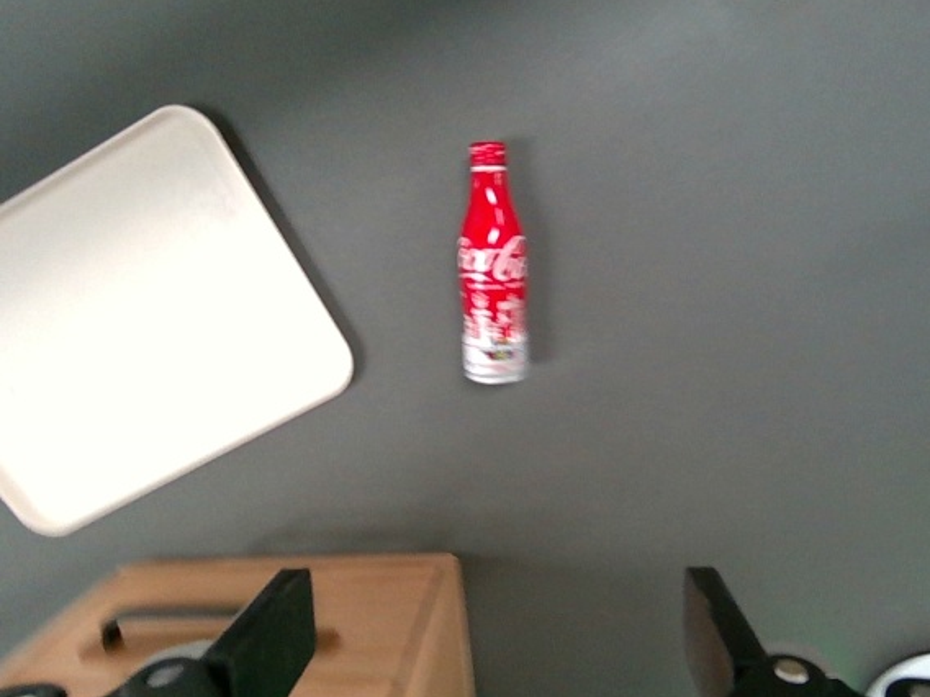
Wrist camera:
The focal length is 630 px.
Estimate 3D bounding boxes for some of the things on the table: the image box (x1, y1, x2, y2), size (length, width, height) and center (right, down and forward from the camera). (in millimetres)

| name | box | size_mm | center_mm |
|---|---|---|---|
| red coca-cola bottle | [458, 142, 529, 384] | [186, 52, 44] | [24, -67, 512] |

